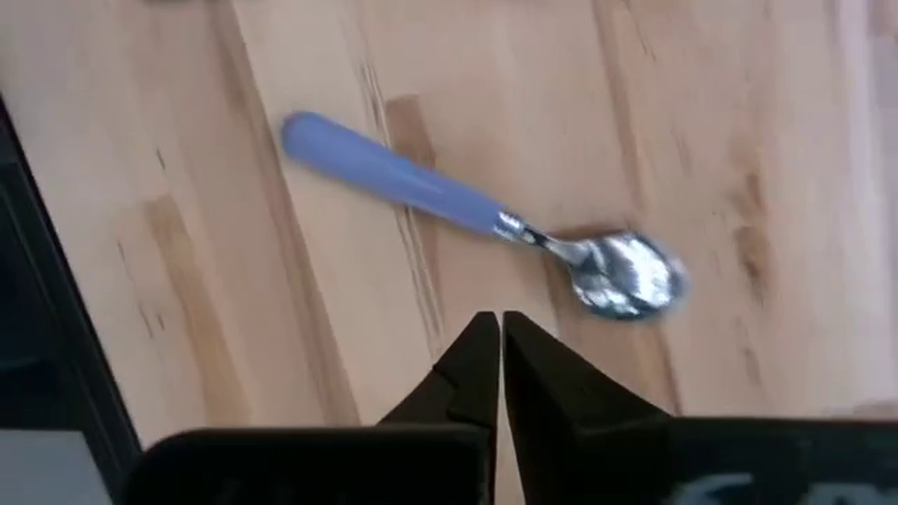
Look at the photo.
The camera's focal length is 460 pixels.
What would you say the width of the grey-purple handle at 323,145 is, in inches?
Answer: About 0.6in.
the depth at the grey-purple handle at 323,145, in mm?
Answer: The camera is 164mm from the grey-purple handle at 323,145.
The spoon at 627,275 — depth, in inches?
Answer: Roughly 6.8in from the viewpoint.
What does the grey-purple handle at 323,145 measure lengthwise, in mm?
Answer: Estimated 85mm.
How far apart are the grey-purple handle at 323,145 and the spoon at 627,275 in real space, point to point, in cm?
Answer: Straight line: 12.3cm.
